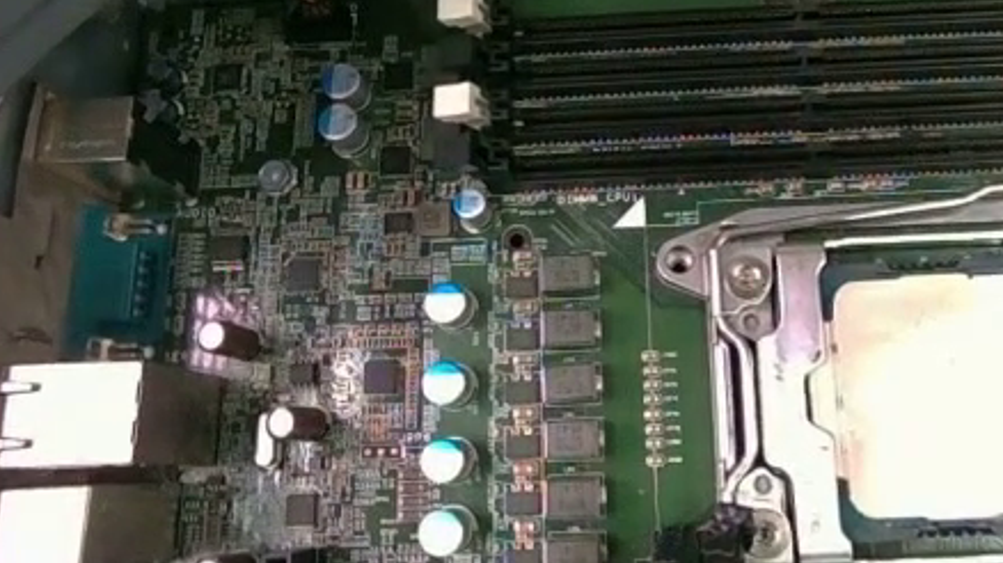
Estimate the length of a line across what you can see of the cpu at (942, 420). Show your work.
Real size ≈ 4.5 cm
Opposite edges: (942, 273), (942, 520)
Apparent size = 520 - 273 = 247 px
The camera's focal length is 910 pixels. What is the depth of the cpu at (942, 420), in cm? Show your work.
Depth = focal length * real size / apparent size = 910 * 4.5 / 247 = 16.6 cm
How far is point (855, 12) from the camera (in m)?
0.192
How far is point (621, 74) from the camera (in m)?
0.189
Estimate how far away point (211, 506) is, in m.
0.172
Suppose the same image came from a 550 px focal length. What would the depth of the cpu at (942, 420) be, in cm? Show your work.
Depth = focal length * real size / apparent size = 550 * 4.5 / 247 = 10.0 cm
